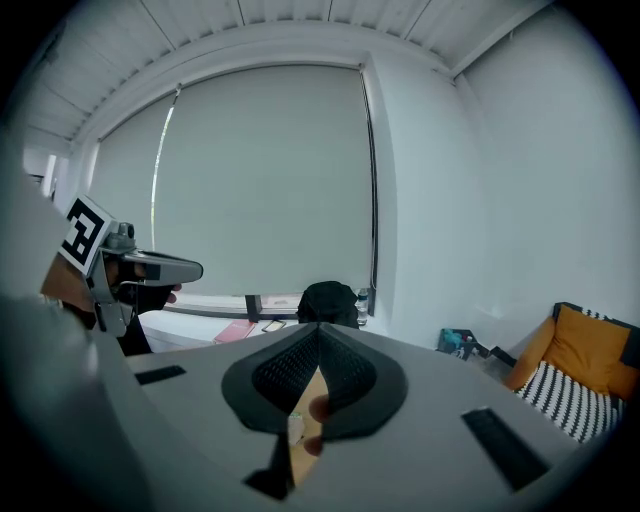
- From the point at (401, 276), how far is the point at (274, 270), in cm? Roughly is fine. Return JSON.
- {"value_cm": 78}
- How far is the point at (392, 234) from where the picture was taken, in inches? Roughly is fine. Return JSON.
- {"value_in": 32}
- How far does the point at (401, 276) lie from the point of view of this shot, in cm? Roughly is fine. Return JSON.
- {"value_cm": 80}
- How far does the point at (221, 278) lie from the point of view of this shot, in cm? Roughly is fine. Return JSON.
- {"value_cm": 92}
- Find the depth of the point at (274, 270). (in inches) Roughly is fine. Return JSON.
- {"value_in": 38}
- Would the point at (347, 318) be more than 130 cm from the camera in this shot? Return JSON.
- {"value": false}
